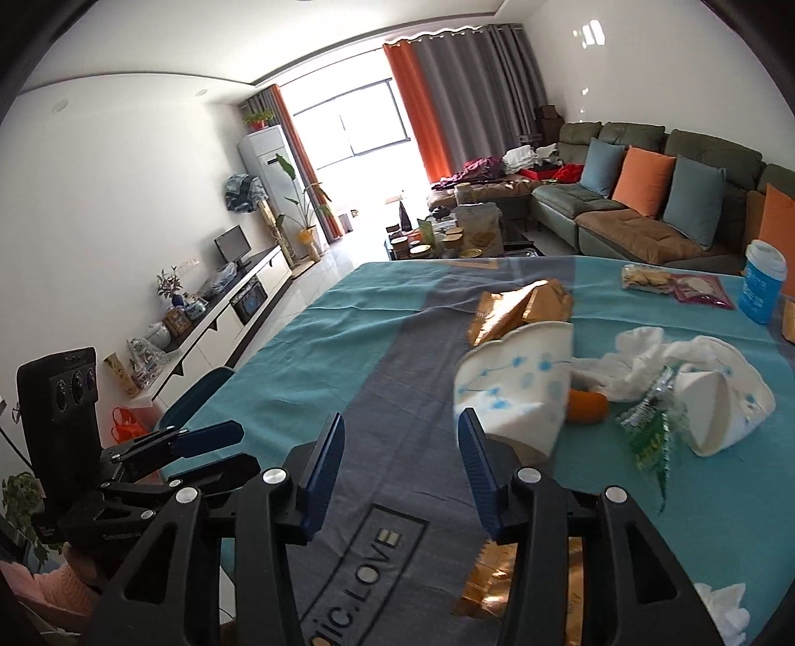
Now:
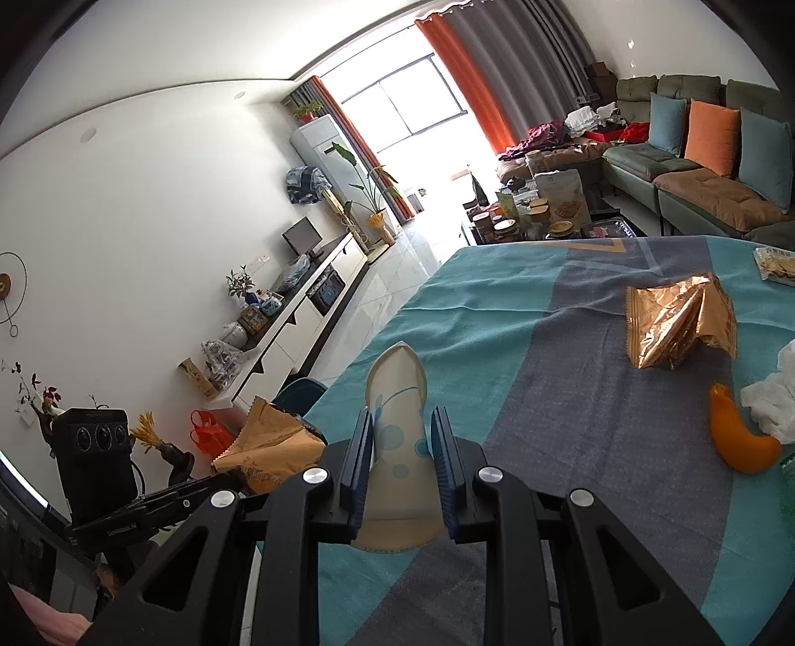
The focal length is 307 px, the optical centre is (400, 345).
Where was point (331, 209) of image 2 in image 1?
[264, 221]
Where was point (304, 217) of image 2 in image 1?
[237, 226]
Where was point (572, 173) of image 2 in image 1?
[491, 206]
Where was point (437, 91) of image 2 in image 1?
[387, 113]
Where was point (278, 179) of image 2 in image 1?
[218, 184]
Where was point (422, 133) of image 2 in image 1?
[364, 155]
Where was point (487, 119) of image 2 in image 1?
[428, 148]
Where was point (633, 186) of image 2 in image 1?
[556, 222]
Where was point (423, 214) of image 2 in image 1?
[351, 234]
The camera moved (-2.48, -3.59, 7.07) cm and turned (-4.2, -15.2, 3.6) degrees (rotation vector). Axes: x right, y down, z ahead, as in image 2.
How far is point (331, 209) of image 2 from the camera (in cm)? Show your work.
Same point in image 1: (264, 221)
Lens distortion: too large to triangulate
Estimated depth: about 307.7 cm
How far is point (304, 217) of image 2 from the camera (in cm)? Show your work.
Same point in image 1: (237, 226)
Lens distortion: too large to triangulate
Estimated depth: about 271.6 cm
